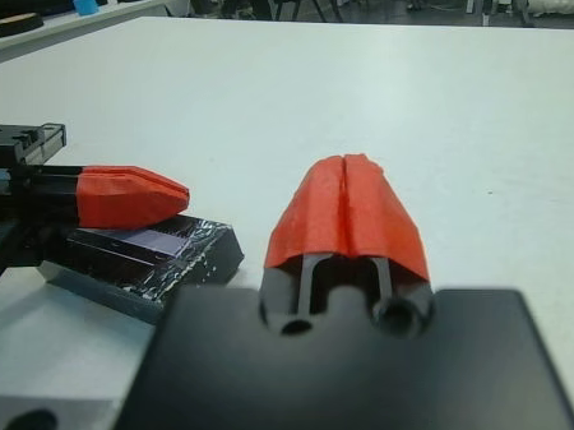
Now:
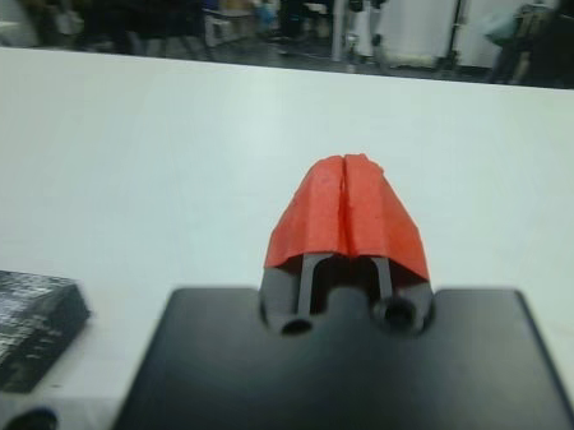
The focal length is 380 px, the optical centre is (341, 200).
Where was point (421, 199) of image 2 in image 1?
[562, 174]
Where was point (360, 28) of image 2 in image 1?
out of view
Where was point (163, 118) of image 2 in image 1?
[297, 81]
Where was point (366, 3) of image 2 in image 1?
out of view
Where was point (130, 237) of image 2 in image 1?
[270, 193]
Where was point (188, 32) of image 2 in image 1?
out of view
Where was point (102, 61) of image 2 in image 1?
[246, 28]
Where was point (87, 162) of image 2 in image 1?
[235, 123]
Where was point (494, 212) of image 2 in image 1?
out of view
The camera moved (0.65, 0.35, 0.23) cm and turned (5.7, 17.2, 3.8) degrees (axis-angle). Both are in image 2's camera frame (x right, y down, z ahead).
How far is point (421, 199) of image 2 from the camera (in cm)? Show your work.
Same point in image 1: (562, 174)
Lens distortion: small
With the camera's turn undone = (562, 174) rotated by (-5.7, -17.2, -3.8) degrees = (427, 203)
Disparity in x = 427 − 421 = 6 px, too small to triangulate
Depth ≈ 32.1 cm
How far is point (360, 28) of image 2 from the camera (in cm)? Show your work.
Same point in image 1: out of view, so can't triangulate
Depth ≈ 311.2 cm
